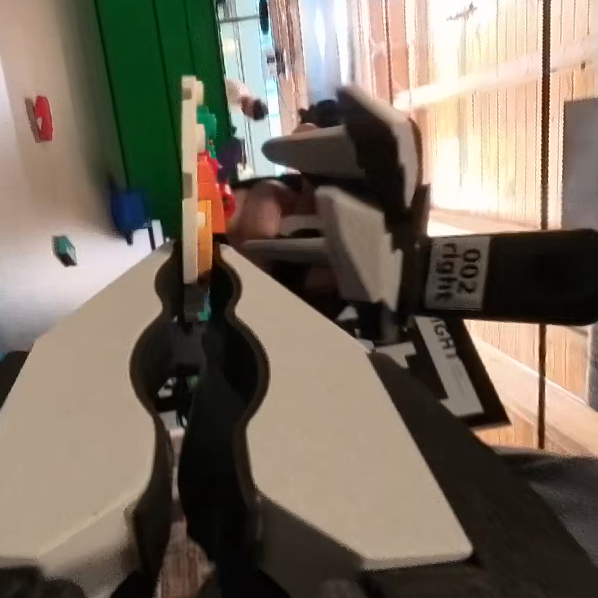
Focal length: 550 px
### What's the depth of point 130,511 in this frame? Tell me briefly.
Seen from the camera, point 130,511 lies at a depth of 66 mm.

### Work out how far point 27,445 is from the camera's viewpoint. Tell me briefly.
The z-distance from the camera to point 27,445 is 72 mm.

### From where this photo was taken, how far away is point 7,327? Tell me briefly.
In this image, the depth of point 7,327 is roughly 135 mm.

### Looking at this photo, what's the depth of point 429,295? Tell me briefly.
The depth of point 429,295 is 313 mm.

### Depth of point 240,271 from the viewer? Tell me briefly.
The estimated depth of point 240,271 from the camera is 118 mm.

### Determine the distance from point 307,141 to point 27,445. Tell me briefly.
Going straight from point 307,141 to point 27,445 covers 176 mm.

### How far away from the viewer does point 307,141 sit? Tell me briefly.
Along the camera's viewing axis, point 307,141 is 222 mm out.

